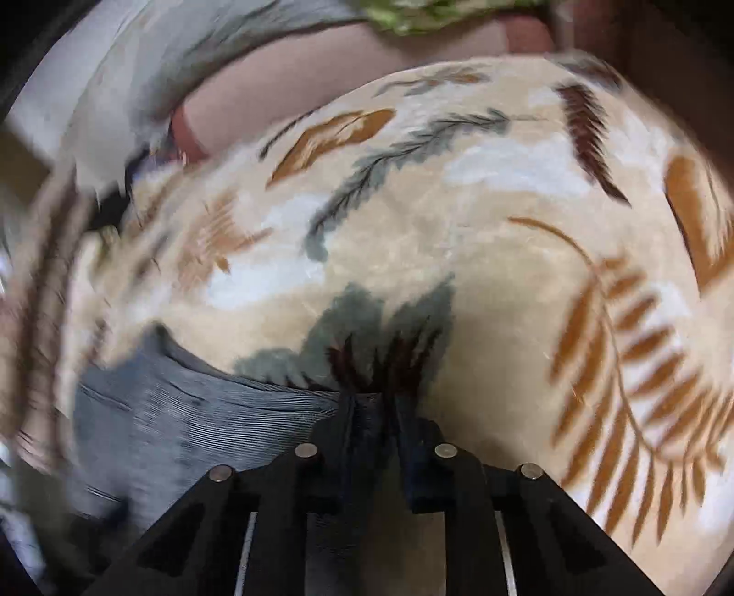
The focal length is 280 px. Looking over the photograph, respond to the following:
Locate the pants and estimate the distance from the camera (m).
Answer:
(192, 412), 0.148 m

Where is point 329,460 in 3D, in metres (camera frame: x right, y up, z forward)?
(-0.012, -0.041, 0.077)

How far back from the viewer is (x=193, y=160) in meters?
0.477

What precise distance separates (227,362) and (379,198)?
0.153 metres

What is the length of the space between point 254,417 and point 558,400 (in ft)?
0.473

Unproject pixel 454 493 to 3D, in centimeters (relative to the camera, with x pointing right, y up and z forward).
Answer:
(2.1, -4.4, 6.1)

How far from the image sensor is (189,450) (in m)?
0.137

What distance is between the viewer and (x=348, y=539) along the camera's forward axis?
0.312 feet

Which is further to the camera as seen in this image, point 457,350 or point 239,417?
point 239,417

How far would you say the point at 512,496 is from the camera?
0.061 meters

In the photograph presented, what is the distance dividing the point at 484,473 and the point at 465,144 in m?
0.200

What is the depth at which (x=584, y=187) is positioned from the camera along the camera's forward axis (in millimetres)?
130

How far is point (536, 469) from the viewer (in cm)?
6.5

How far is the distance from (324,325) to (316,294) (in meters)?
0.023

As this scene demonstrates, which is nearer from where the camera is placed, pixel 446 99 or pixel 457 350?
pixel 457 350

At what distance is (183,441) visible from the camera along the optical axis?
14.1 cm

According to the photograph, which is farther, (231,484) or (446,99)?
(446,99)

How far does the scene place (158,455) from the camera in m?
0.142
